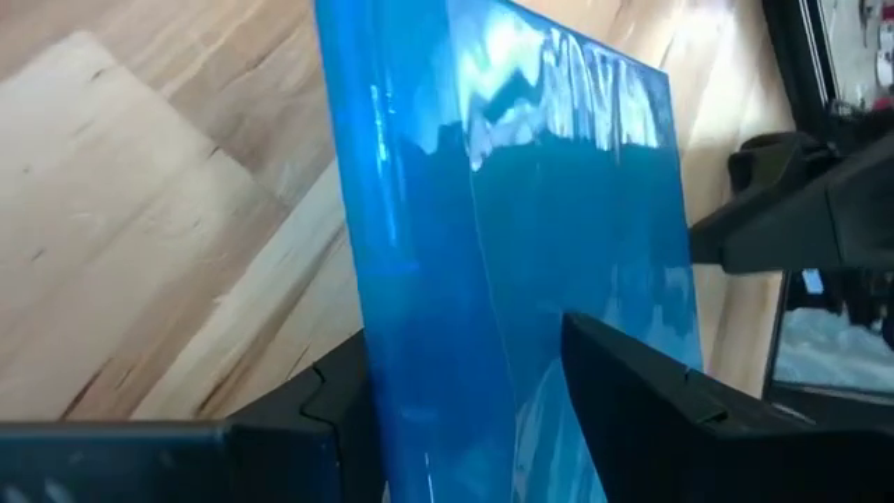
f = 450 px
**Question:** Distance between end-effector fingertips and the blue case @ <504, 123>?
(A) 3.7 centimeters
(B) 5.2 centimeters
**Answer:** B

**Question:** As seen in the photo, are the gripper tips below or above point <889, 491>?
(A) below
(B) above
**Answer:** B

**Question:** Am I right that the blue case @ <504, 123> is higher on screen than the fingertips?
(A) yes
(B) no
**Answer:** A

